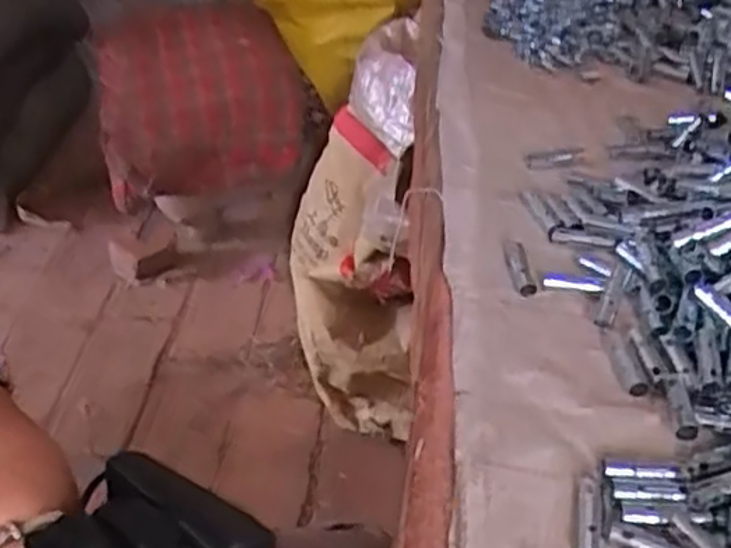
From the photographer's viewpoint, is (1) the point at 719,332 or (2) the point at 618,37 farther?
(2) the point at 618,37

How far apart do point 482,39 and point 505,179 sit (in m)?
0.184

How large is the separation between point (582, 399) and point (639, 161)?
21.3 cm

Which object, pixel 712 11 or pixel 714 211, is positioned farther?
pixel 712 11

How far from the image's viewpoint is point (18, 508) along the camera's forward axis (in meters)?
0.287

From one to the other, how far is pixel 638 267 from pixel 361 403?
1.769ft

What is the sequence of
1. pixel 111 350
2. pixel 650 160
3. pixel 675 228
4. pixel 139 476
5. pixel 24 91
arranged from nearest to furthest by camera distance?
pixel 139 476, pixel 675 228, pixel 650 160, pixel 111 350, pixel 24 91

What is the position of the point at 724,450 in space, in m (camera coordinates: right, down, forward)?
(0.167, 0.082, 0.383)

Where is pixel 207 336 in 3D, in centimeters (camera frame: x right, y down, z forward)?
(-20.5, 8.1, 109.1)

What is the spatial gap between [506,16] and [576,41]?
0.063 meters

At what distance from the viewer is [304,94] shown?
1040mm

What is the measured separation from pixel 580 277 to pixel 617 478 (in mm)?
139

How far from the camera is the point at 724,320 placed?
0.427m

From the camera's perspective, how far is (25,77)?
48.01 inches

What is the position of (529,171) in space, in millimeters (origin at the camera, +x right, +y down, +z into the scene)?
(110, -69, 553)

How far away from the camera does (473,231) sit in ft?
1.683

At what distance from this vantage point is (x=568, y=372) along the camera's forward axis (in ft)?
1.407

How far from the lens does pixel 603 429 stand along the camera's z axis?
401mm

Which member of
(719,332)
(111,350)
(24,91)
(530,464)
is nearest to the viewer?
(530,464)

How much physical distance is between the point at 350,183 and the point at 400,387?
0.237m

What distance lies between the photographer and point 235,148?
3.443 ft

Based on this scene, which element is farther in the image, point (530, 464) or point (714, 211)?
point (714, 211)

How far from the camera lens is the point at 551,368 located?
1.408 feet
